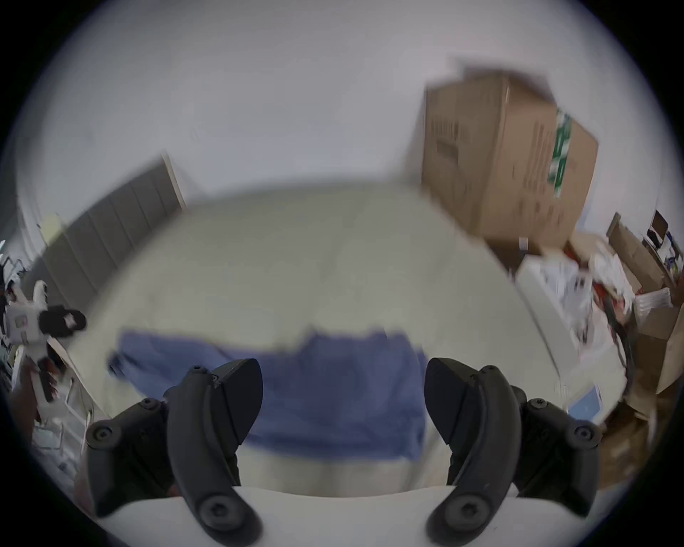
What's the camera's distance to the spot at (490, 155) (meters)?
0.368 meters or so.
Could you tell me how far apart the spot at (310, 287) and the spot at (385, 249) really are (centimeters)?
Somewhere around 21.1 centimeters.
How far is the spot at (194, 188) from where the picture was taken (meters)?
Looks like 1.004 meters.
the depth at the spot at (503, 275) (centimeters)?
That's 41.4 centimeters.
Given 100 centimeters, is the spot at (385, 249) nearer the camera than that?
yes
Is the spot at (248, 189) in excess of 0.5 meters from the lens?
yes
